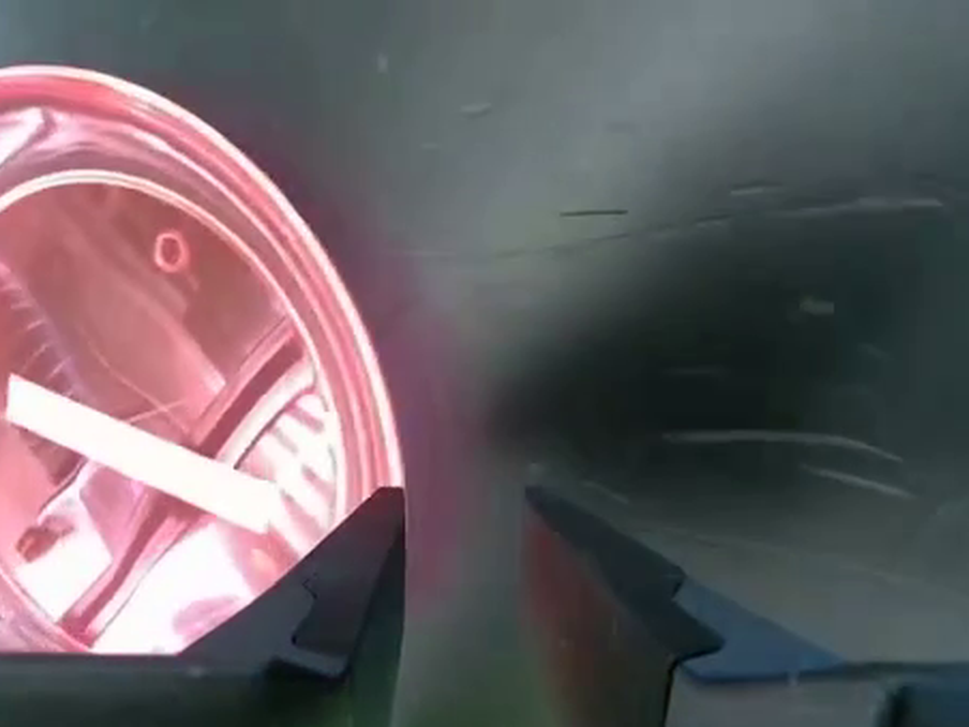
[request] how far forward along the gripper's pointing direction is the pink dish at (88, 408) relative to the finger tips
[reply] 66 mm from the fingertips.
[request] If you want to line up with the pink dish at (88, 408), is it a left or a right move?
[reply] I'd say left.
